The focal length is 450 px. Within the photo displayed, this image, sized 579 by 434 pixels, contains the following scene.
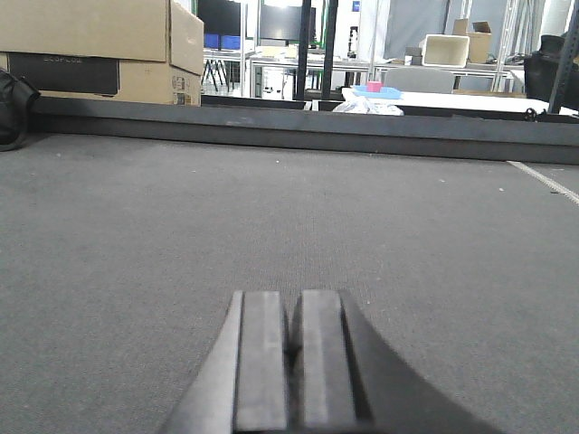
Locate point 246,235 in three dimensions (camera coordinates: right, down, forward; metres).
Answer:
(-0.050, 0.039, 0.537)

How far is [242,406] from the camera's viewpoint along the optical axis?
0.077 meters

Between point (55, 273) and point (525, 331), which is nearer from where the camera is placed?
point (525, 331)

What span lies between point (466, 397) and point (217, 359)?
0.278 metres

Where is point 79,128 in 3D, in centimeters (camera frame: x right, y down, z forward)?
(-44.2, -15.8, 95.7)

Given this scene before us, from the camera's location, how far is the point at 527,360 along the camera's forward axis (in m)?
0.349

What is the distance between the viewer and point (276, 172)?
0.783 m

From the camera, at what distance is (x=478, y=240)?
1.827 feet

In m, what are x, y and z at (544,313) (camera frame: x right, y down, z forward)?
(0.233, 0.100, 0.411)

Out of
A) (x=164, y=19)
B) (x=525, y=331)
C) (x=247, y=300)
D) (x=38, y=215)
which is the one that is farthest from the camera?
(x=164, y=19)

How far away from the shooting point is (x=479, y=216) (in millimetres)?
629

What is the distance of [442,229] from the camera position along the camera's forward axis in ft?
1.908

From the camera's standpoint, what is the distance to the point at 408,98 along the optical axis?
2142mm

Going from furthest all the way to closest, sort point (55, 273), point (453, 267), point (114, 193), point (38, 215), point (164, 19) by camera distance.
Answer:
point (164, 19) → point (114, 193) → point (38, 215) → point (453, 267) → point (55, 273)

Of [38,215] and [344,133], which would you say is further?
[344,133]

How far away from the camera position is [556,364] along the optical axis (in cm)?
34.6

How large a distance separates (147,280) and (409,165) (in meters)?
0.585

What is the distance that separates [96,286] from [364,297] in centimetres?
24.8

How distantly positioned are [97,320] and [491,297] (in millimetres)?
356

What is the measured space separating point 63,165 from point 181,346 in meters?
0.536

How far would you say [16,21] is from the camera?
913 mm

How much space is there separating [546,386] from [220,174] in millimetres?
558

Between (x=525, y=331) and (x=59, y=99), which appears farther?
(x=59, y=99)
